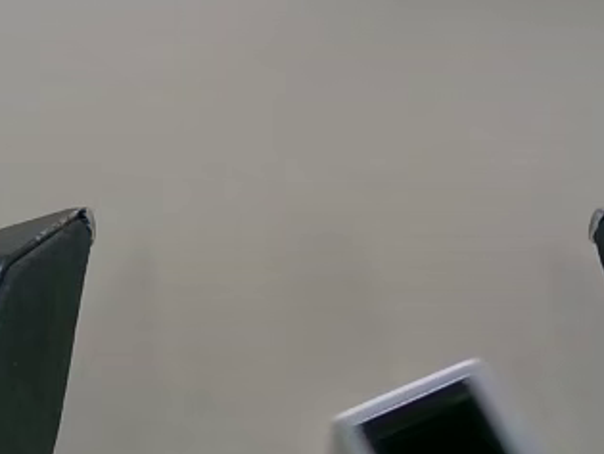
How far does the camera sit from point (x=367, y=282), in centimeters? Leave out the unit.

13.7

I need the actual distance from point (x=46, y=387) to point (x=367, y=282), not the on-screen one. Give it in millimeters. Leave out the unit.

67

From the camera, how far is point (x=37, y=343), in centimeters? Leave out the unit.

8.1

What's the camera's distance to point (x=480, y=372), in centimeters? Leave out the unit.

10.5

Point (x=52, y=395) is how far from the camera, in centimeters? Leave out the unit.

8.6

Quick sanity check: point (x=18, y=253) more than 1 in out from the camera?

Yes.

